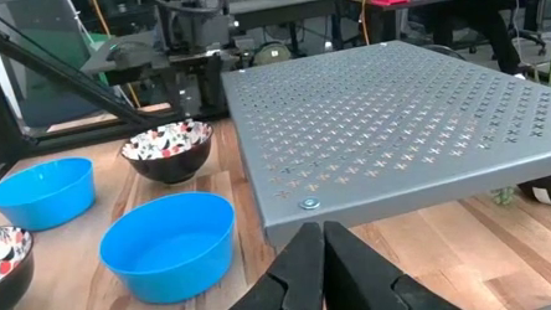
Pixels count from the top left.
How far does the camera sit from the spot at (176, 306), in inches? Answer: approximately 13.2 in
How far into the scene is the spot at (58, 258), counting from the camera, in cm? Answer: approximately 43.2 cm
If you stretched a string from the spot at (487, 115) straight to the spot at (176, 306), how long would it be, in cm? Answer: approximately 27.7 cm
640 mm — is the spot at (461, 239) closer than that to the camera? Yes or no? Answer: yes
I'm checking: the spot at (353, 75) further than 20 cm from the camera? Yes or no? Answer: yes
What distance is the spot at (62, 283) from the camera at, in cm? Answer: approximately 39.1 cm
